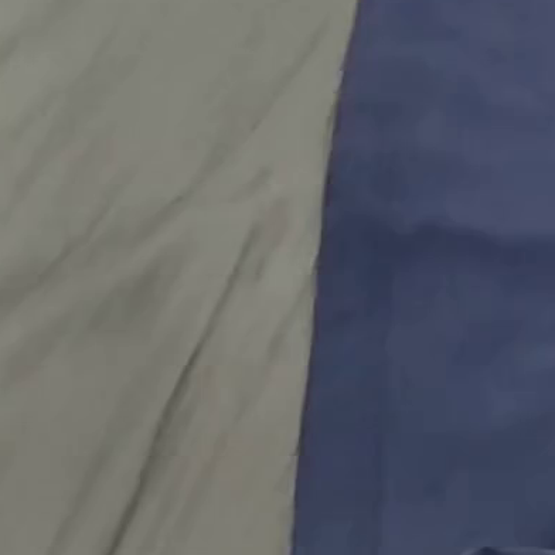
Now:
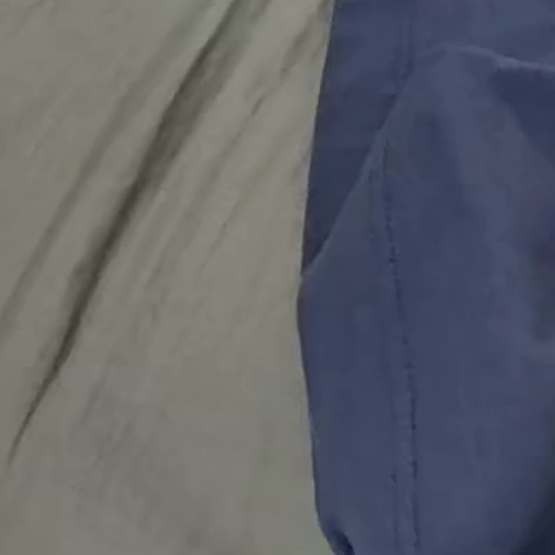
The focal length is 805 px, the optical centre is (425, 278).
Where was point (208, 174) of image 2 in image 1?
[197, 481]
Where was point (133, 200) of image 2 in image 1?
[133, 504]
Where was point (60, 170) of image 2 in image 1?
[67, 471]
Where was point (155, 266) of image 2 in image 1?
out of view
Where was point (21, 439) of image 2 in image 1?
out of view
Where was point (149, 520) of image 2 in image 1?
out of view
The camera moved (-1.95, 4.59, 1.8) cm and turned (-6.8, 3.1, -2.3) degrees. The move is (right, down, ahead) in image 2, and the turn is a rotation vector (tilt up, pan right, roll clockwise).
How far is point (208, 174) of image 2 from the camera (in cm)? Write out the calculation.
Match in image 1: (197, 481)
Lens distortion: too large to triangulate
Depth by eye ≈ 16.5 cm
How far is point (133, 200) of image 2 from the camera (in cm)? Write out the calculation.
Match in image 1: (133, 504)
Lens distortion: too large to triangulate
Depth by eye ≈ 16.1 cm
